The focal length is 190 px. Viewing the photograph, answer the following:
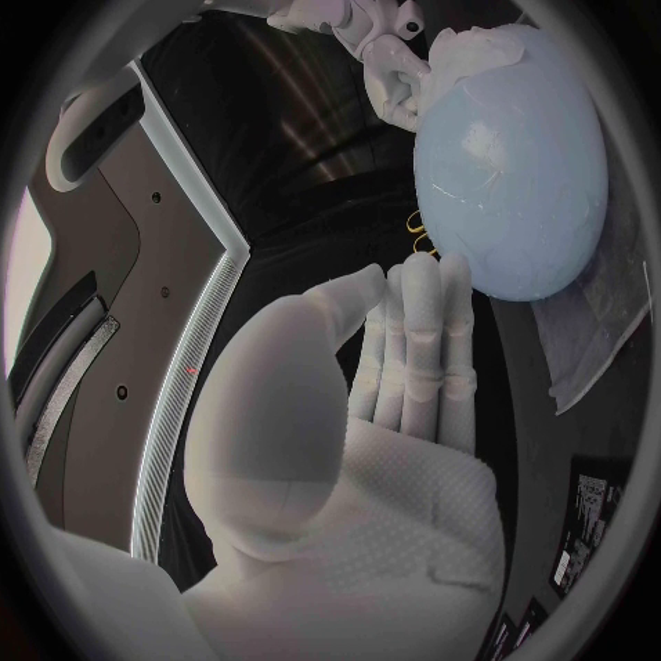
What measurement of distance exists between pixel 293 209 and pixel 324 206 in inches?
8.59

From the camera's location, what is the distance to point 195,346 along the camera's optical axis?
1026mm

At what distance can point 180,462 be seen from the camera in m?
0.774

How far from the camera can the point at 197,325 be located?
3.432 ft

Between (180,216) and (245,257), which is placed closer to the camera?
(180,216)

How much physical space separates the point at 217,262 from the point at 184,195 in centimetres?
46.2

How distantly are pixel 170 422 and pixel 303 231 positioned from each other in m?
1.280

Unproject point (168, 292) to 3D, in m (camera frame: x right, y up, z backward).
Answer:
(-0.999, 0.189, -0.896)

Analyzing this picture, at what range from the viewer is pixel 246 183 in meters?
1.060

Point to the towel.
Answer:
[607,310]

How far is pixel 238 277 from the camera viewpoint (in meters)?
1.341

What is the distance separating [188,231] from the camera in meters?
0.991

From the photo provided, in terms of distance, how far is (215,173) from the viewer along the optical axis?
1017mm

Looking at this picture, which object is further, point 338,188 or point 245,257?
point 245,257

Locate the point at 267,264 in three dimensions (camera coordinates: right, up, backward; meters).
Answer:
(-0.435, 0.363, -1.225)

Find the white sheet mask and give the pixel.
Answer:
(475, 56)

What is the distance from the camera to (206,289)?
3.679ft

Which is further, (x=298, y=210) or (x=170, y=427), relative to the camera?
(x=298, y=210)

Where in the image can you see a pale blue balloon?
[517, 165]

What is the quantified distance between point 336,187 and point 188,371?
4.191 feet
